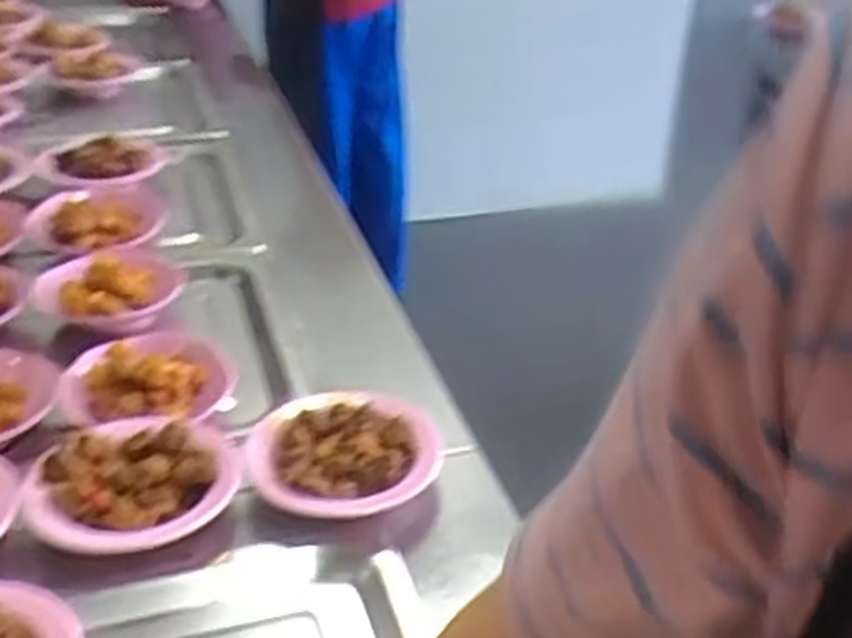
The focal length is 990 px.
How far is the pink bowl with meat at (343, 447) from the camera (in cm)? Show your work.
Endpoints: (242, 455), (444, 455)
Real size ≈ 15.4 cm
Size in pixels = 444 − 242 = 202 px
Depth = focal length × real size ÷ size in pixels = 990 × 15.4 ÷ 202 = 75.5 cm
